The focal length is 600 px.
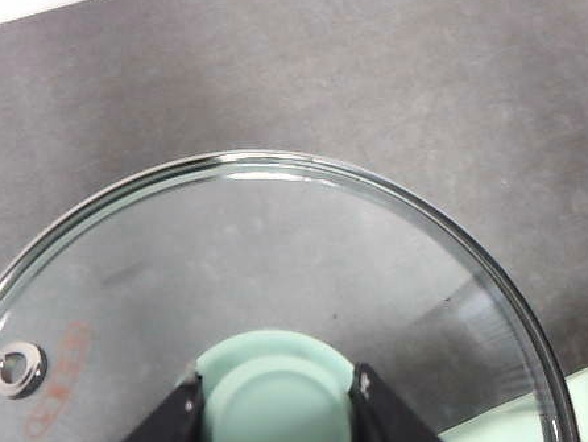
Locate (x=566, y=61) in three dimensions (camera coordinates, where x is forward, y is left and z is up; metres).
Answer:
(0.469, -0.207, 0.121)

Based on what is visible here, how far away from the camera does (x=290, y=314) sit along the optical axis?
0.367 meters

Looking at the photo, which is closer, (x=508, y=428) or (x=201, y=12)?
(x=508, y=428)

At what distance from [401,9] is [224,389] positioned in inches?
16.89

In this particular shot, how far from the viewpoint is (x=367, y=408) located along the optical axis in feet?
0.331

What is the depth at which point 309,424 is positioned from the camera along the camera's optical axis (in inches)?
4.07

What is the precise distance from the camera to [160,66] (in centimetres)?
43.6

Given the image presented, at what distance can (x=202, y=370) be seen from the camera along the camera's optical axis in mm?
113

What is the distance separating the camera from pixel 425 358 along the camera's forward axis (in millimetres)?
363

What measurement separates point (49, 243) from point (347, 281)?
0.243 meters

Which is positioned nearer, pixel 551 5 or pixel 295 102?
pixel 295 102

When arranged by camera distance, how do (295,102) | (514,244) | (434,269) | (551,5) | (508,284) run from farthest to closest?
(551,5) → (295,102) → (514,244) → (434,269) → (508,284)

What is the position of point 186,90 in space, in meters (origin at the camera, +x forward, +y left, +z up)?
(0.431, 0.077, 0.093)

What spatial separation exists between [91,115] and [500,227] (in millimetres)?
291

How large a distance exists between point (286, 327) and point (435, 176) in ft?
0.504

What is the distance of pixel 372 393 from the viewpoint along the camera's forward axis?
0.105 meters

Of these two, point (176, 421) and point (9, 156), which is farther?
point (9, 156)

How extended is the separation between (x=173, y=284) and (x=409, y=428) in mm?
276

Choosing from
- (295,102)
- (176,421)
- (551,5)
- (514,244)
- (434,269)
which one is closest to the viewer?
(176,421)

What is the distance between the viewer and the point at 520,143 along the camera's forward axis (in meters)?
0.438

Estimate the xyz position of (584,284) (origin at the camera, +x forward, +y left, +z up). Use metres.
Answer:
(0.401, -0.192, -0.042)

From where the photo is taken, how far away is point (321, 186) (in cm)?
16.9
